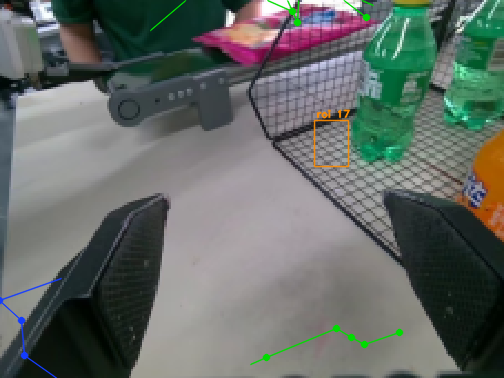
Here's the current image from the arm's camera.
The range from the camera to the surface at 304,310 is 0.209 m.
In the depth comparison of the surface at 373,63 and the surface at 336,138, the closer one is the surface at 373,63.
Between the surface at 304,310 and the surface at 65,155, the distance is 0.330 m.
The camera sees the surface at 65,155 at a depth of 0.374 m.
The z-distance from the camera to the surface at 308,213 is 0.277 m.
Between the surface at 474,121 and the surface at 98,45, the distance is 0.870 m.
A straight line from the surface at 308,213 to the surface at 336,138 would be 0.127 m long.
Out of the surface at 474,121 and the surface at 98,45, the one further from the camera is the surface at 98,45.
